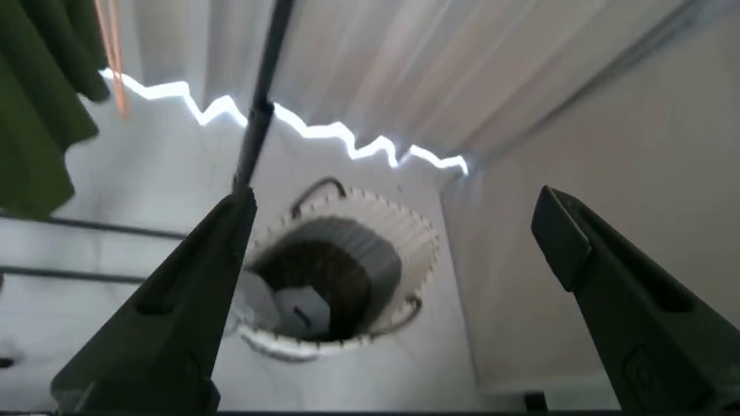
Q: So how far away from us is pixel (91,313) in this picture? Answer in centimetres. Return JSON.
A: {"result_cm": 94.8}
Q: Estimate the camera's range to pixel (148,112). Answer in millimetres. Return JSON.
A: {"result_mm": 1228}
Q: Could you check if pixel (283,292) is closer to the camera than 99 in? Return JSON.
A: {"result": true}
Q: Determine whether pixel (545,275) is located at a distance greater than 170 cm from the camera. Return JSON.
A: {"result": false}
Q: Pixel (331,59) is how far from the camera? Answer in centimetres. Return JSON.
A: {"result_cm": 119.6}
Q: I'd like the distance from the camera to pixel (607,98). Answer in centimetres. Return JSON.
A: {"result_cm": 111.2}
